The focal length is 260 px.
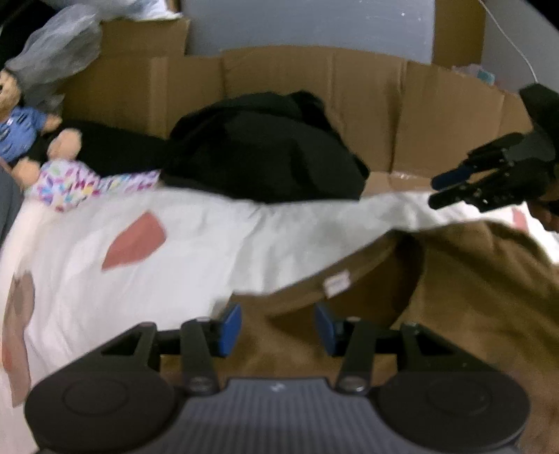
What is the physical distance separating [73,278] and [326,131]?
1.282 feet

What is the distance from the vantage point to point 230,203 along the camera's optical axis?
1.057ft

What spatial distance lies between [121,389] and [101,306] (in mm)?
191

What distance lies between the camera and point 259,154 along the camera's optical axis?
0.31 metres

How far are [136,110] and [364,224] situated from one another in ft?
1.40

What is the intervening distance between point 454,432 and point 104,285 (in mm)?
266

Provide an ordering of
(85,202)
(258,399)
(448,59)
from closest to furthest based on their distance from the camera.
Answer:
(258,399), (85,202), (448,59)

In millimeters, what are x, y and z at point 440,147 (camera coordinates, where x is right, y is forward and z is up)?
(301, 382, 183)

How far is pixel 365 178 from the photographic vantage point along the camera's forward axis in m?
0.41

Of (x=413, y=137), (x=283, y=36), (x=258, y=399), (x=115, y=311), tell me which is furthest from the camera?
(x=413, y=137)

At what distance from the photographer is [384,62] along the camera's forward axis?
30.6 centimetres

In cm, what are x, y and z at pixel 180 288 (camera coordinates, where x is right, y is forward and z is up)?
(-9.1, 22.7, -3.9)

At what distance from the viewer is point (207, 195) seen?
1.031 feet

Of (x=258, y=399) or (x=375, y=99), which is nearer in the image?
(x=258, y=399)

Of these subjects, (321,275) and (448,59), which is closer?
(321,275)

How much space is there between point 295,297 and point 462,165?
0.25 m

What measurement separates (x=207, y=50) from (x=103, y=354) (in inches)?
18.50

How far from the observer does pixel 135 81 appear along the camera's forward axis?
322 millimetres

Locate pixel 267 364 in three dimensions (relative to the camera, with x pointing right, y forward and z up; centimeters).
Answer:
(-0.8, 19.8, -9.7)

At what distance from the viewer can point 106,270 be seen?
0.21 meters

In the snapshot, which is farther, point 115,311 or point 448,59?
point 448,59

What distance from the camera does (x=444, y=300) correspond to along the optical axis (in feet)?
0.74

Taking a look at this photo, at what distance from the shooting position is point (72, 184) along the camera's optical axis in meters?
0.31
